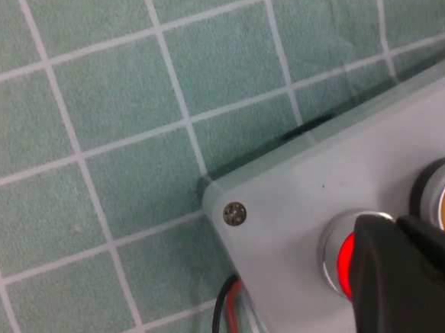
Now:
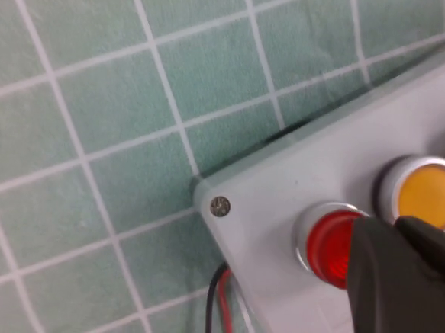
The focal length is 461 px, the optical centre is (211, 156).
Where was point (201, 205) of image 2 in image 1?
[213, 211]
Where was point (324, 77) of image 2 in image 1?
[345, 68]
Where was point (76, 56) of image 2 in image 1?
[73, 41]
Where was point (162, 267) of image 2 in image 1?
[164, 276]
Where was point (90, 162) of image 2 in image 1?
[87, 160]
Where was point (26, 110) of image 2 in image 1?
[16, 101]
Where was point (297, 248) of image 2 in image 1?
[323, 263]
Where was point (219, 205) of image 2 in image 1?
[233, 212]
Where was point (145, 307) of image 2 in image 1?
[144, 322]
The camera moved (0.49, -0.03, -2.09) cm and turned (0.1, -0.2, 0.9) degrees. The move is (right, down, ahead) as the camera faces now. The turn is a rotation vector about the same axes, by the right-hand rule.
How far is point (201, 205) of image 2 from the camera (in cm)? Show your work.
Match in image 1: (213, 211)
Lens distortion: small
Corrected for the turn = (213, 211) rotated by (-0.1, 0.2, -0.9) degrees = (215, 212)
Parallax in x = 215 − 201 = 14 px
Pixels from centre = 215 − 211 = 4 px
Depth = (focal length × move right − pixels from centre × move ahead) / parallax = (461 × 0.49 − 4 × (-2.09)) / 14 = (225.89 − (-8.36)) / 14 = 234.25 / 14 = 16.7 cm
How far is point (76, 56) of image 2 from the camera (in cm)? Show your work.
Match in image 1: (73, 41)
Lens distortion: small
Corrected for the turn = (73, 41) rotated by (-0.1, 0.2, -0.9) degrees = (73, 44)
Parallax in y = 44 − 56 = -12 px
Pixels from centre = 44 − 156 = -112 px
Depth = (focal length × move down − pixels from centre × move ahead) / parallax = (461 × (-0.03) − (-112) × (-2.09)) / (-12) = (-13.83 − 234.08) / (-12) = -247.91 / (-12) = 20.7 cm
